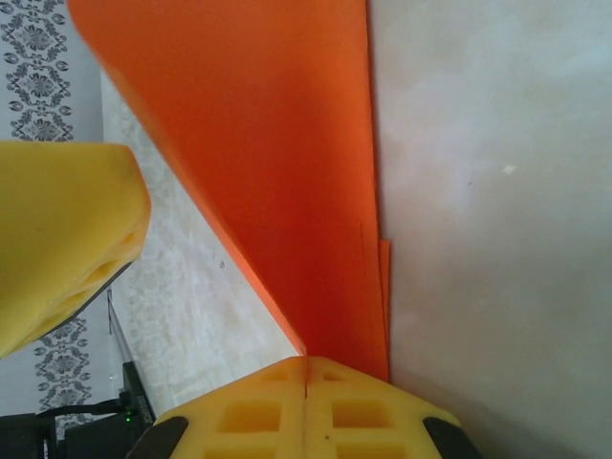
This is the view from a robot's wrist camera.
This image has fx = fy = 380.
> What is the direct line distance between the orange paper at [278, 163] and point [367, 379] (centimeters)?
~4.9 centimetres
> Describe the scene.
Yellow gripper fingers are at an orange, folded sheet over a pale, mottled surface. On the left is a white area with a dark ornamental pattern. A black device with a small green light is in the lower left corner.
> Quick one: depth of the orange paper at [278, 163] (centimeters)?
~8.2 centimetres
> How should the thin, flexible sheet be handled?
Pinch it gently by an edge and move it slowly so it doesn't crease or tear.
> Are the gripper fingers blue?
No, they're yellow.
